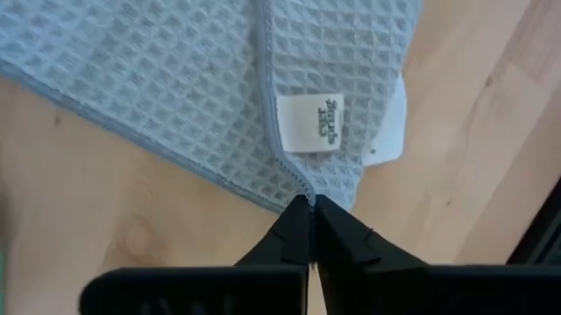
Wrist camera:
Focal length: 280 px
1. For this image, determine the depth of the spot at pixel (x=96, y=172). (Unit: centimetres) Format: JSON
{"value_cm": 11.8}
2. Checking: how far is the spot at pixel (x=212, y=192) from my camera right now? (Unit: centimetres) Format: JSON
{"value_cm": 13.0}
3. Give an estimate of the distance between the spot at pixel (x=25, y=90) and the spot at pixel (x=379, y=249). (Unit: centimetres) Format: JSON
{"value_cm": 13.3}
4. Could you check which is nearer to the camera, the spot at pixel (x=211, y=37) or the spot at pixel (x=379, y=249)? Format: JSON
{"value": "spot at pixel (x=379, y=249)"}
